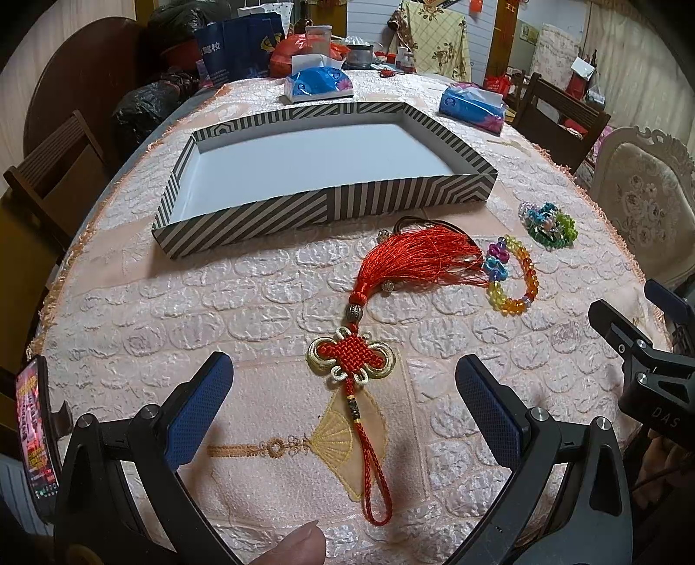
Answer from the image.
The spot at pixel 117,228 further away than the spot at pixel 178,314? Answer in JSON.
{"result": true}
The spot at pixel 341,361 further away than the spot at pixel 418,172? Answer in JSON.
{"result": false}
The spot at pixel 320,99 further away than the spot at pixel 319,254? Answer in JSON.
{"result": true}
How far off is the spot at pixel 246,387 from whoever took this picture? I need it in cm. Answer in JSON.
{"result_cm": 14.5}
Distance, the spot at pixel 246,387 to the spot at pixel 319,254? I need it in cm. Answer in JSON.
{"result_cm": 11.1}
